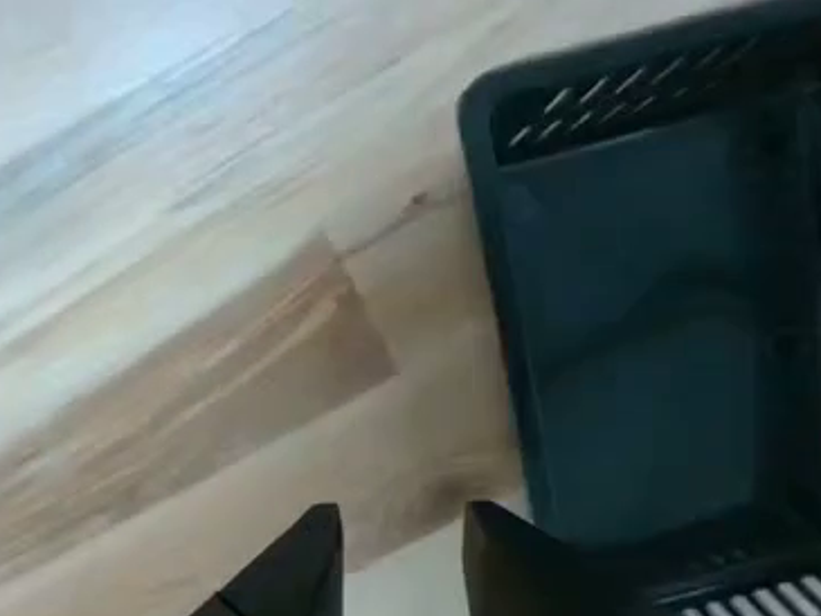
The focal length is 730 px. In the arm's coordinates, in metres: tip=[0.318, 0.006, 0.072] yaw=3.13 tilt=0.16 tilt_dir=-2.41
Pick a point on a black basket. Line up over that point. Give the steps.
Black basket: at (756, 169)
Going straight down, the gripper lands at: (339, 407)
Error right in the picture ≈ 0.104 m
Error up in the picture ≈ 0.059 m
Picture right, in the arm's axes = (cos(yaw), sin(yaw)) = (cos(3.13), sin(3.13)) = (-1.000, 0.012)
Picture up, in the arm's axes = (-sin(yaw), cos(yaw)) = (-0.012, -1.000)
Move = error right × picture right + error up × picture up = 0.104 × (-1.000, 0.012) + 0.059 × (-0.012, -1.000) = (-0.105, -0.058) m
Goal = tip + move = (0.318, 0.006) + (-0.105, -0.058) = (0.213, -0.052) m
Distance to move = √((-0.105)² + (-0.058)²) = 0.120 m
Lined up to begin with (within 0.02 m)? 0.120 ≥ 0.02, so no
